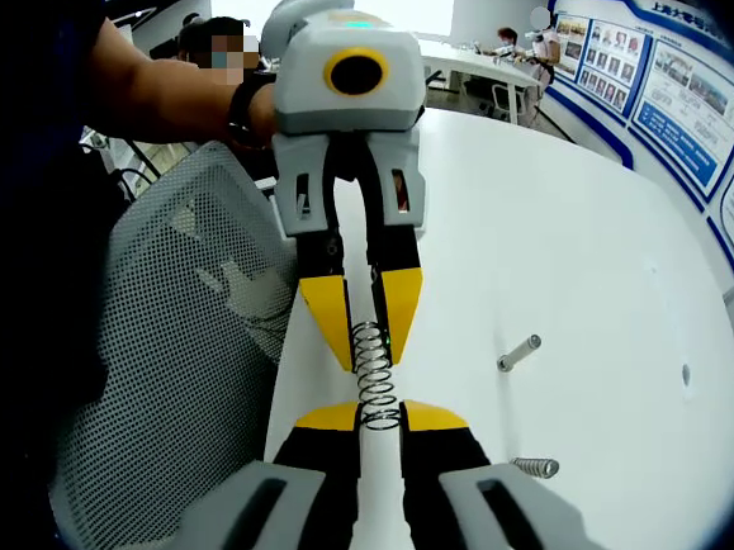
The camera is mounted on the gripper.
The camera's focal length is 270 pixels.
<question>What distance is there between point 596,366 and point 199,409 in cm? Write numbers in words.</question>
<answer>Thirty-nine centimetres.</answer>
<question>Camera distance of point 171,217 in cm? Write numbers in words.</question>
<answer>Seventeen centimetres.</answer>
<question>what's the gap in depth from point 317,338 to point 282,337
Report lengths in cm. Write numbers in words.</question>
<answer>Four centimetres.</answer>
